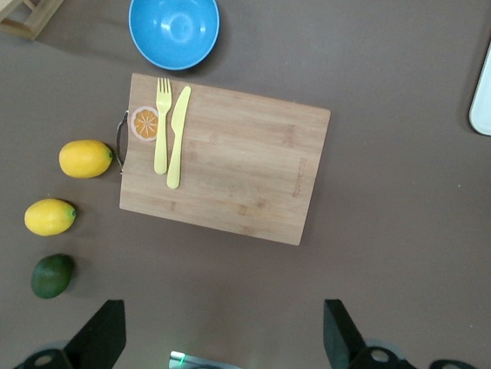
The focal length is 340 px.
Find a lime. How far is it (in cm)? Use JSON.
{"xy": [53, 276], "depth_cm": 60.1}
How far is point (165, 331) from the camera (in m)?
0.669
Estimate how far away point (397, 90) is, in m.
0.534
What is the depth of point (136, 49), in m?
0.551
